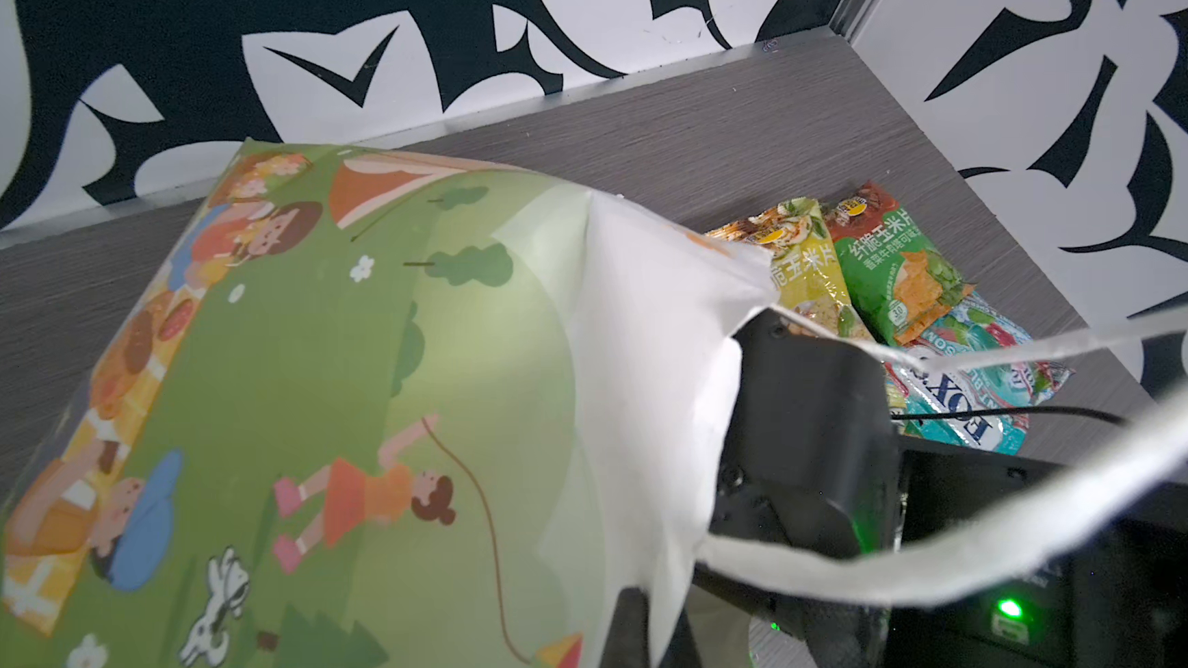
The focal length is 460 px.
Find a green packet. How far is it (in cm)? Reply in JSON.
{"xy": [904, 283], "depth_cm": 38.5}
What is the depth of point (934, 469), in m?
0.15
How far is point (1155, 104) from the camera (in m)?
0.43
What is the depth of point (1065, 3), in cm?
45.1
